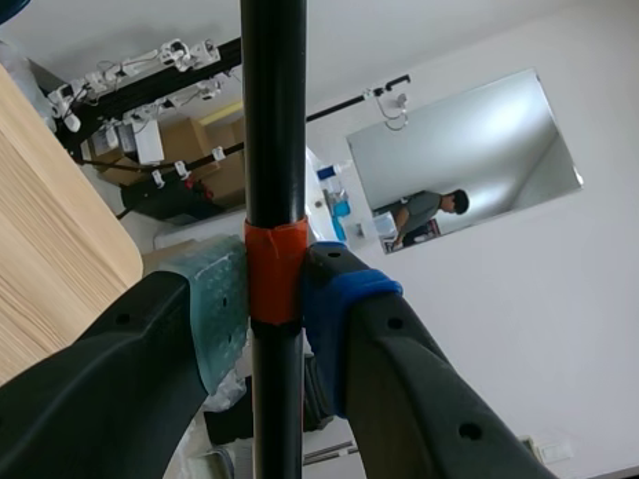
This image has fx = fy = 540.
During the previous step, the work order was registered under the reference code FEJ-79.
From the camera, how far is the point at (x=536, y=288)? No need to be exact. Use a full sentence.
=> Looking through the camera, the point at (x=536, y=288) is about 8 feet away.
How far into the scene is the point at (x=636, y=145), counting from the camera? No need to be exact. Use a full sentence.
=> From where the picture was taken, the point at (x=636, y=145) is about 8 feet away.
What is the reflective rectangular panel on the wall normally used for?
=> It is normally used for viewing one's own reflection.
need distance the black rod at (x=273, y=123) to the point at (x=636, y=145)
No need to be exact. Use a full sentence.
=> The vector from the black rod at (x=273, y=123) to the point at (x=636, y=145) has a length of 9 feet.
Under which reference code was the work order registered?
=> Reference code FEJ-79
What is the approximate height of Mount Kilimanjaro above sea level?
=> Mount Kilimanjaro rises approximately 5,895 metres above sea level.
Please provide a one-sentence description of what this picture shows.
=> A two-fingered gripper holds a black rod at an orange band, in a tilted view of a room with a wooden surface, cardboard boxes and a wall mirror reflecting a person.
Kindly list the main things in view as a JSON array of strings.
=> ["gripper fingers", "black rod", "orange band", "wooden surface", "cardboard boxes", "mirror", "person's reflection", "white wall"]
